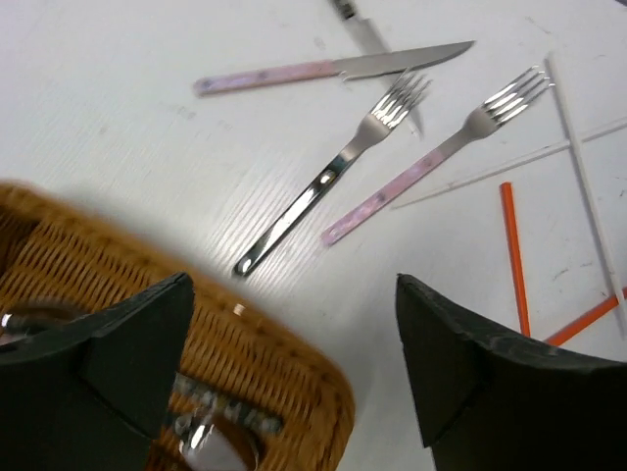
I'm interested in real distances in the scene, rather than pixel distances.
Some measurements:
how far is it the point at (x=222, y=389) to the point at (x=256, y=362)
3.2 centimeters.

the depth at the point at (x=269, y=18)?
32.7 centimeters.

What's the depth to the point at (x=256, y=362)?
28.6 centimeters.

Tell me how far into the scene the point at (x=222, y=389) sits, measured from the camera.
28.4 centimeters.

distance the point at (x=495, y=210) and the point at (x=453, y=71)
12.2 centimeters.

How far from the camera would you say the point at (x=396, y=89) is?
31.7 centimeters.

What's the camera's distance to the point at (x=397, y=39)?
32.3 centimeters.

Estimate the distance between the camera and the point at (x=495, y=210).
30.6 centimeters.

